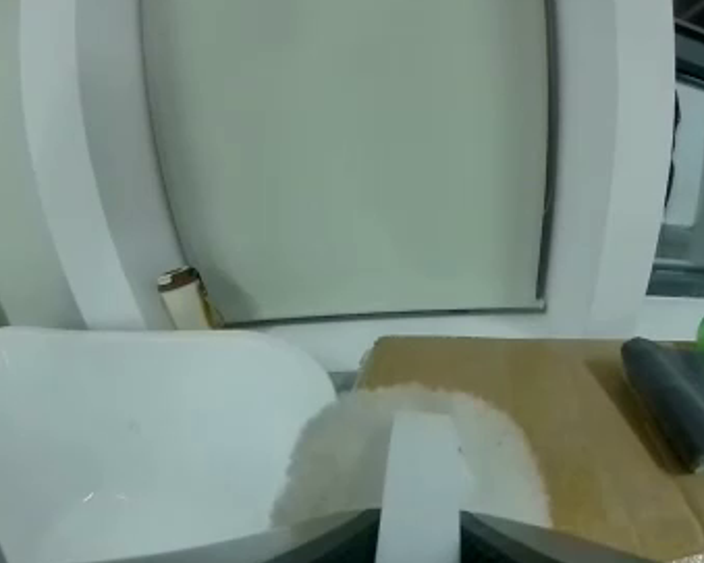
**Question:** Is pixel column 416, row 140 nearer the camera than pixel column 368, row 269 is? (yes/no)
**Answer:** yes

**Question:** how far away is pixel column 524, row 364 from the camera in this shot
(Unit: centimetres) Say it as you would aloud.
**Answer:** twenty-six centimetres

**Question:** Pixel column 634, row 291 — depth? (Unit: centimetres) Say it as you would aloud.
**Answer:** thirty-six centimetres

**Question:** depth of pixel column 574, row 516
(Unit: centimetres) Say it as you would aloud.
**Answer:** twelve centimetres

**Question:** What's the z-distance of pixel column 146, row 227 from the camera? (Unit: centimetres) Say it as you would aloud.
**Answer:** sixty-six centimetres

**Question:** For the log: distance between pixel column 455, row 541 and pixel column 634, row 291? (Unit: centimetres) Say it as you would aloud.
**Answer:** fifty centimetres

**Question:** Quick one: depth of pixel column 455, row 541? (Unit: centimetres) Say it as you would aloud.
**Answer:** six centimetres

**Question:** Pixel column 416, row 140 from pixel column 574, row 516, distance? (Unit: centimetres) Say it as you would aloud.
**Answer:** fifty-nine centimetres

